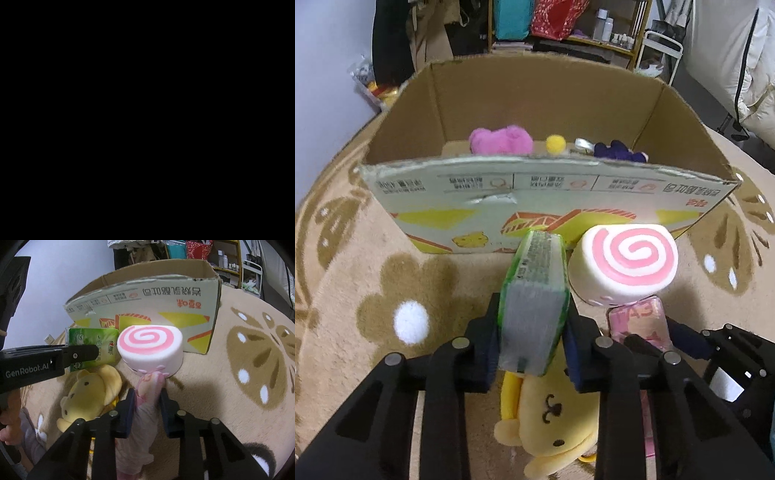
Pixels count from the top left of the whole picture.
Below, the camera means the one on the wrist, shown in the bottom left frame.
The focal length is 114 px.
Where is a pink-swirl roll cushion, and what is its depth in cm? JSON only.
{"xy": [151, 349], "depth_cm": 11.6}
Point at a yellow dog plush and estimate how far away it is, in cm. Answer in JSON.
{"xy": [91, 385], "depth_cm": 12.3}
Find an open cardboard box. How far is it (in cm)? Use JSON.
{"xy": [147, 301], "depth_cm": 10.9}
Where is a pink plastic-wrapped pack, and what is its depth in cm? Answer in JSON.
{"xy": [145, 406], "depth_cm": 10.8}
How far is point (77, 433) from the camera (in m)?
0.053
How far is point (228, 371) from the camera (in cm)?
12.8
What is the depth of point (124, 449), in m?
0.084
